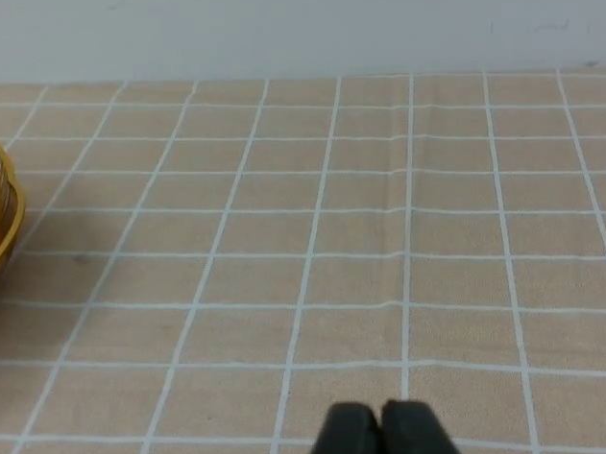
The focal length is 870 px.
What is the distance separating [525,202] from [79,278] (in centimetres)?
24.9

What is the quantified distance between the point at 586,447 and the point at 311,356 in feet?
0.415

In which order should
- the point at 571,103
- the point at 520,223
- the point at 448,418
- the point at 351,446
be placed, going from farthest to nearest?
the point at 571,103 → the point at 520,223 → the point at 448,418 → the point at 351,446

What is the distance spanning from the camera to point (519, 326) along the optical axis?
0.409 metres

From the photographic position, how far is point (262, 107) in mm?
605

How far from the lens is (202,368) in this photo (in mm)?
399

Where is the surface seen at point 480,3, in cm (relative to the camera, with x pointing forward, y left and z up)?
(59.9, -12.3, 15.5)

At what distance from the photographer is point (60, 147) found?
575mm

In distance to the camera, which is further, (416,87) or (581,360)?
(416,87)

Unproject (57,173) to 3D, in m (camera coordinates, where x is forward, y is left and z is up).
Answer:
(0.549, 0.151, 0.033)

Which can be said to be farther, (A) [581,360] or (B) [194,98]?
(B) [194,98]

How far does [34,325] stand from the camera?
1.416ft

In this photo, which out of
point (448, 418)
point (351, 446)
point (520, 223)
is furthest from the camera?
point (520, 223)

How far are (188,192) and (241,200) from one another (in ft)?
0.110

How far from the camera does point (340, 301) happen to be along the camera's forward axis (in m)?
0.432

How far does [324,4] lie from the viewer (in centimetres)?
60.5

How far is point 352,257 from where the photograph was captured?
0.460 metres

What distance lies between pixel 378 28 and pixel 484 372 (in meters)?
0.310

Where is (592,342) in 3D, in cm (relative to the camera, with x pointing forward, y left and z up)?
(39.7, -13.4, -5.3)

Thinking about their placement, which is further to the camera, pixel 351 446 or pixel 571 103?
pixel 571 103

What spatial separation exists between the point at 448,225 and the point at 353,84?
0.601 feet

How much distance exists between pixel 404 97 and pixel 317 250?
186mm

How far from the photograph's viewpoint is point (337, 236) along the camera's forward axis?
18.78 inches
